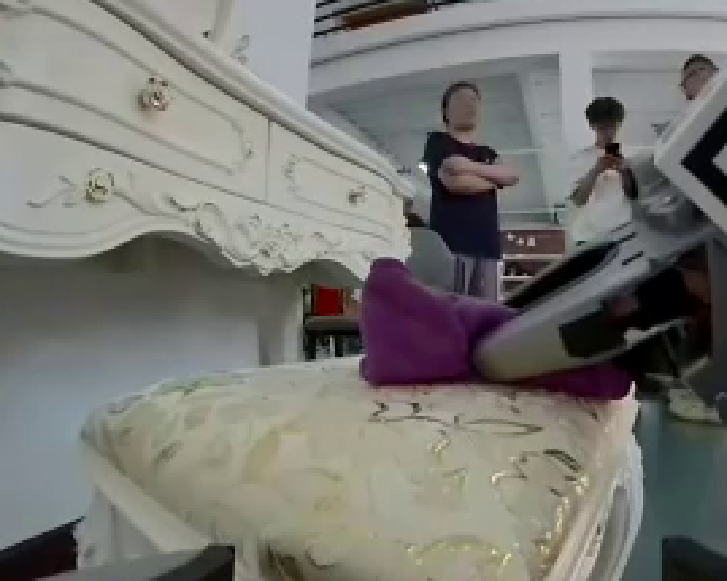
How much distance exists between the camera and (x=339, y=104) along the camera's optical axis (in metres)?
3.829

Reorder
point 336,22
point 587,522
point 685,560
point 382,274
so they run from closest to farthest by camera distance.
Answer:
point 685,560
point 587,522
point 382,274
point 336,22

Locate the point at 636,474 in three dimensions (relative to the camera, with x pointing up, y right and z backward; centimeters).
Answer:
(-16.0, 23.7, -28.2)

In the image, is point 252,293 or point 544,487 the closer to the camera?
point 544,487

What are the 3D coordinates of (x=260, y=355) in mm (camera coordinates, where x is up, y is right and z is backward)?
(-176, -289, -1145)

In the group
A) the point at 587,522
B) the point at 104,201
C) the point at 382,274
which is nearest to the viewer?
the point at 587,522

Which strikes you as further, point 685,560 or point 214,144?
point 214,144

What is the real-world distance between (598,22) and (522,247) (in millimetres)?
2726

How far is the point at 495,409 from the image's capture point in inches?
5.69

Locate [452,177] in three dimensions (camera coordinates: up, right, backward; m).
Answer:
(0.453, 0.337, -1.572)

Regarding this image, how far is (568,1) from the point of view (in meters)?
2.446

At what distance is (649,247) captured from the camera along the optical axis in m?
0.144

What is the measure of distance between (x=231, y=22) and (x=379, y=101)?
2995 mm

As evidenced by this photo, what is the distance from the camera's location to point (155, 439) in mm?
155

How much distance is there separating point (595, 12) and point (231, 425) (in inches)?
134.91

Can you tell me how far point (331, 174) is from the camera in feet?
2.255

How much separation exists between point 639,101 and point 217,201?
3813 millimetres

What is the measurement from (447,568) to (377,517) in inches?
0.86

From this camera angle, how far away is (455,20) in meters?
2.844

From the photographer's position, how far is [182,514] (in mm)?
119

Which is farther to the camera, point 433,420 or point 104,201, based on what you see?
point 104,201

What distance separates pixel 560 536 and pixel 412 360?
0.115m

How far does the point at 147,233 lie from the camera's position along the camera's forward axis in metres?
0.388
